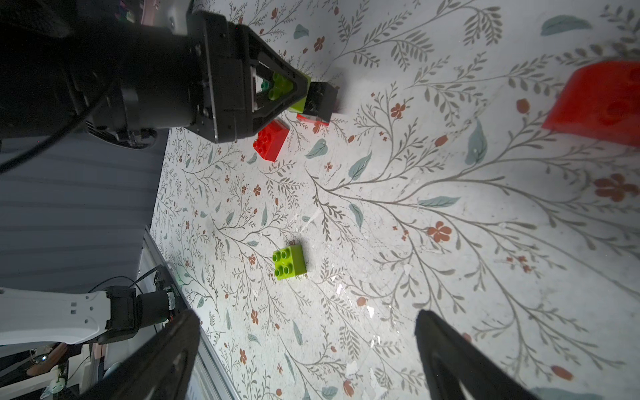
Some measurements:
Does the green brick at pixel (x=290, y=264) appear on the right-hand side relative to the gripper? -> No
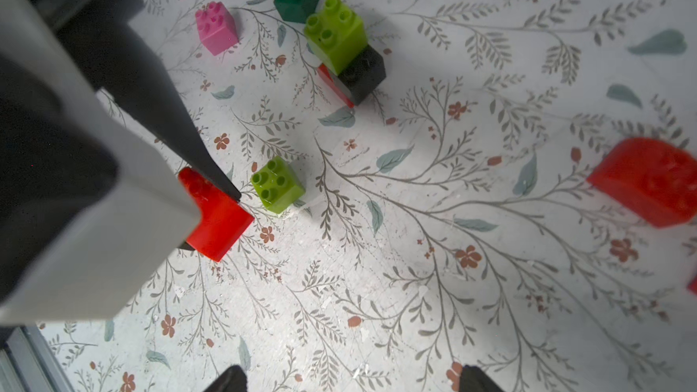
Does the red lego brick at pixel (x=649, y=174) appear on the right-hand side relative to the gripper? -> Yes
